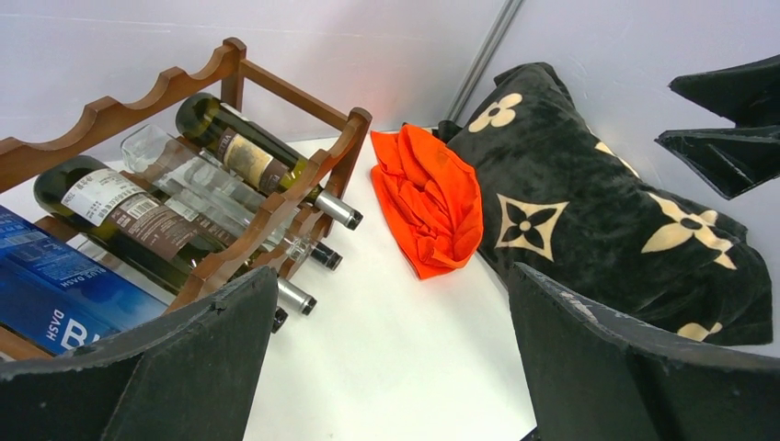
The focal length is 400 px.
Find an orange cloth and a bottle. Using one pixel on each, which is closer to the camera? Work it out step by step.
Orange cloth: at (426, 187), depth: about 80.8 cm
Bottle: at (82, 190), depth: about 40.2 cm
Comparison: 40.2 < 80.8
Answer: bottle
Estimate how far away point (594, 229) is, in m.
0.673
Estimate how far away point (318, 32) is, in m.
0.718
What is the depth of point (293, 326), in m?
0.595
